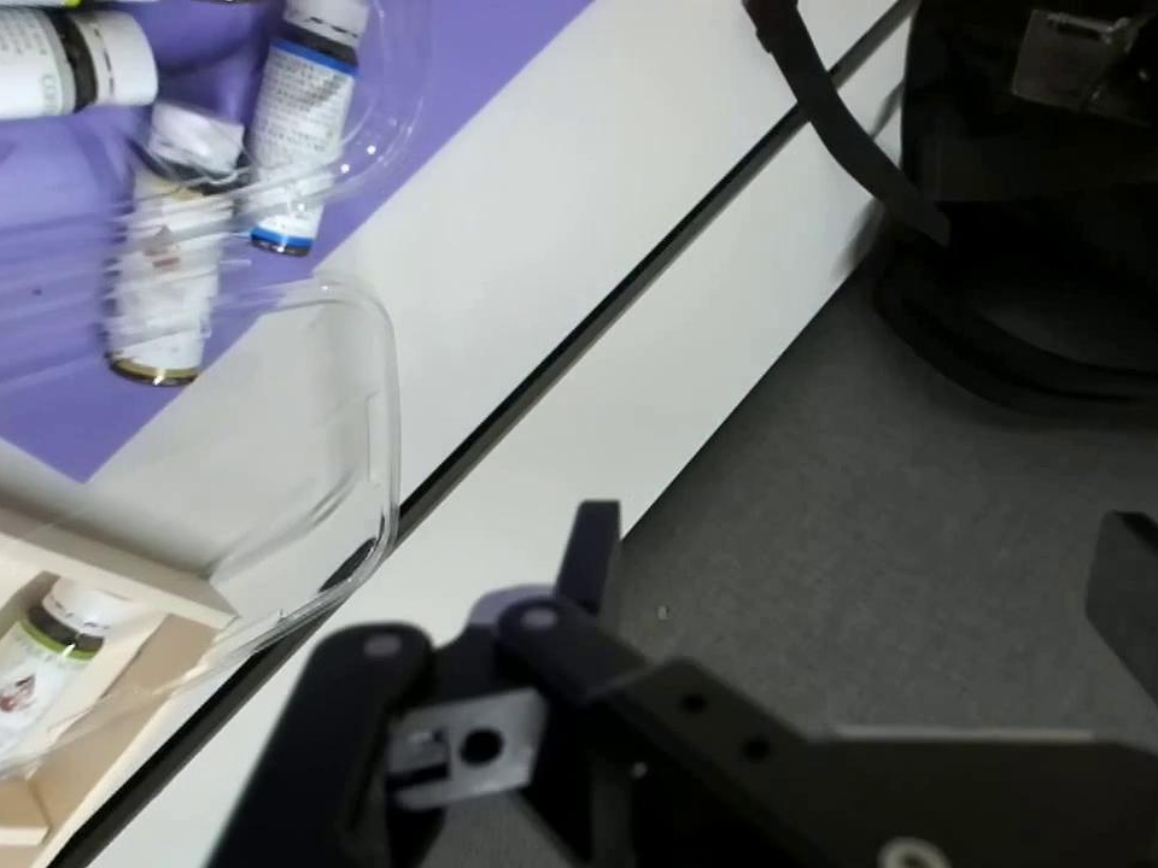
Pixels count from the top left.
The small cylindrical bottle at (186, 172) has a depth from the camera of 23.9 cm.
Physically, the small cylindrical bottle at (186, 172) is about 7.9 cm in length.
